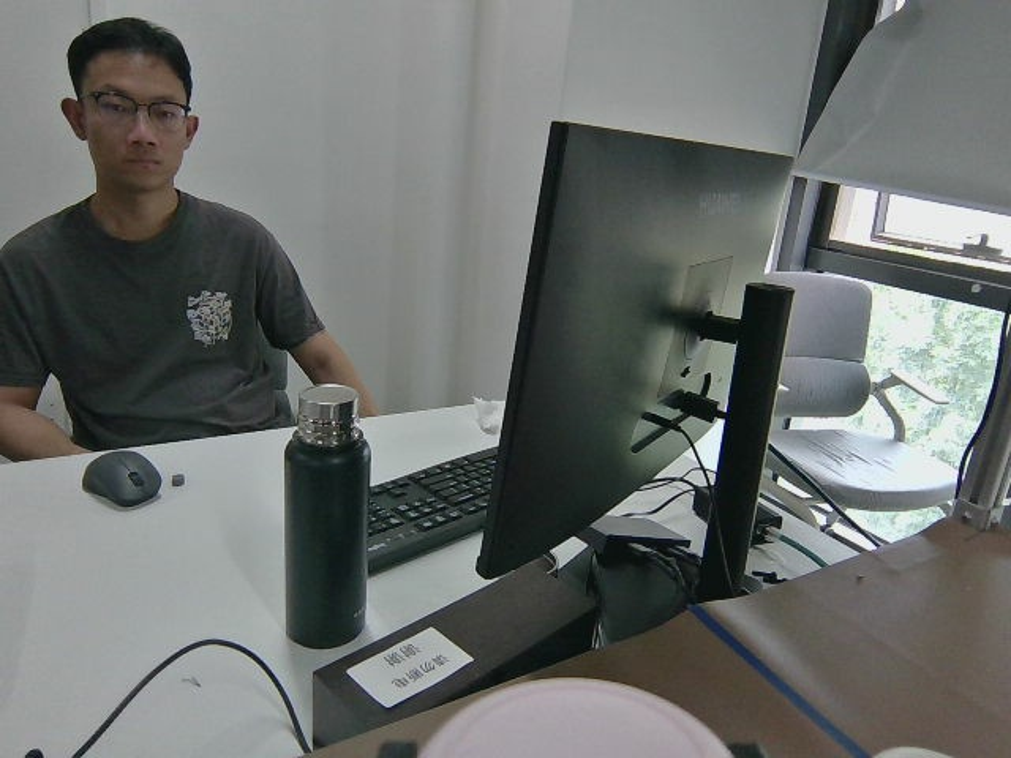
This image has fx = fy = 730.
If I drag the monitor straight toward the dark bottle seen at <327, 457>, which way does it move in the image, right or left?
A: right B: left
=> B
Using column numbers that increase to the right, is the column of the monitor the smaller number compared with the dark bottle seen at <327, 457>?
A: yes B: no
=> B
